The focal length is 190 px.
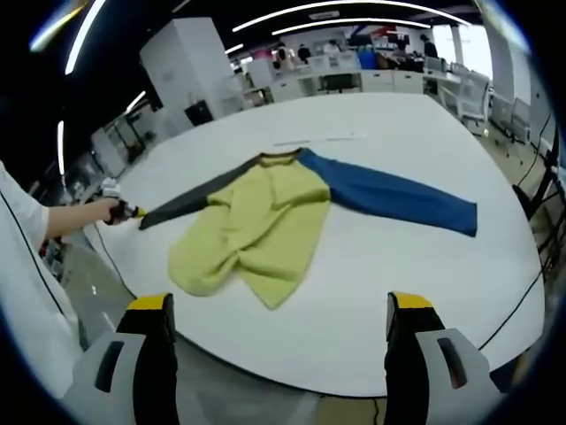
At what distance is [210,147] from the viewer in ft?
2.64

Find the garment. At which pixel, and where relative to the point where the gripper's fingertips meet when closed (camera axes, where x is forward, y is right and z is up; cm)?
[265,226], offset (19.8, -3.6, 3.2)

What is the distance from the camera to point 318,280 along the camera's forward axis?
0.25 metres

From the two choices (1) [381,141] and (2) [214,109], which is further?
(2) [214,109]

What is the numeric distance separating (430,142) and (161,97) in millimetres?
3781

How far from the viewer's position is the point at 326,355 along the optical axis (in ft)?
0.57

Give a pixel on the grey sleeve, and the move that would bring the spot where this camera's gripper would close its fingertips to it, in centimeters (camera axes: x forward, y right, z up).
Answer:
(190, 202), offset (36.8, -26.7, 8.6)

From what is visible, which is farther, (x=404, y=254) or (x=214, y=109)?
(x=214, y=109)

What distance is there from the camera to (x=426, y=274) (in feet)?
0.64

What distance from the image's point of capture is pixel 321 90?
2.72 metres

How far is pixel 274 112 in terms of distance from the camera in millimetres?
883

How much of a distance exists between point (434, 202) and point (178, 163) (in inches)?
39.44

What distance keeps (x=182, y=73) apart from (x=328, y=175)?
10.295 feet

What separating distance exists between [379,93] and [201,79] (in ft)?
8.54

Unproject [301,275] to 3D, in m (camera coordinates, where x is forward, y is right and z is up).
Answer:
(0.261, 0.031, -0.091)

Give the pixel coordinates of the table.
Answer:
(495, 266)

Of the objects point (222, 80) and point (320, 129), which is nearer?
point (320, 129)

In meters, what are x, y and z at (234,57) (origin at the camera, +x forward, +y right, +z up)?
(4.194, -1.388, 4.786)

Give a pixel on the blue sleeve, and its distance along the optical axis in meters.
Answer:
[398, 199], 0.293 meters

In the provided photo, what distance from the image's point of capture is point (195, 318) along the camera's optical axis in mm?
256

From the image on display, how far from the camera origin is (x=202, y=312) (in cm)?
26.2
